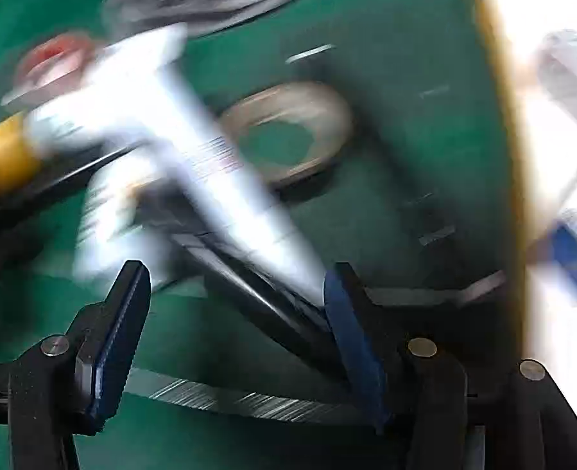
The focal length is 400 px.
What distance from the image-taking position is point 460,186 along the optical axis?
155mm

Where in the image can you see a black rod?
(271, 303)

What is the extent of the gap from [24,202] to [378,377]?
0.189m

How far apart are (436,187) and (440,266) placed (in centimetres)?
3.4

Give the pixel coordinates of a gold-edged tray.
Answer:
(488, 26)

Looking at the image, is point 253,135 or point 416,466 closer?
point 416,466

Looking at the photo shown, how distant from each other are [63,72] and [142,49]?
54 mm

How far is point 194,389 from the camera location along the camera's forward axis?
139mm

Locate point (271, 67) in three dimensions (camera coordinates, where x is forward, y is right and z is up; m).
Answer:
(0.201, -0.008, 0.090)

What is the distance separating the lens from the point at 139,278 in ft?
0.334

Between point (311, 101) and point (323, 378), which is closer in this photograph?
point (323, 378)

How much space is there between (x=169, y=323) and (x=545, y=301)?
146 millimetres

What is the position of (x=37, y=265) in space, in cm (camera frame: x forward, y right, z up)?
(17.1, -12.5, -2.0)

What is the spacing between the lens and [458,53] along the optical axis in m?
0.186

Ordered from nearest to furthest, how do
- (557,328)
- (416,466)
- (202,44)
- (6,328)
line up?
(416,466)
(557,328)
(6,328)
(202,44)

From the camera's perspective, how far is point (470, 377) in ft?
0.260

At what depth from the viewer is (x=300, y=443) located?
0.413 feet

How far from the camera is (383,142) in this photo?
6.69 inches

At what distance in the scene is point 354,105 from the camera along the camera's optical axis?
0.181 metres
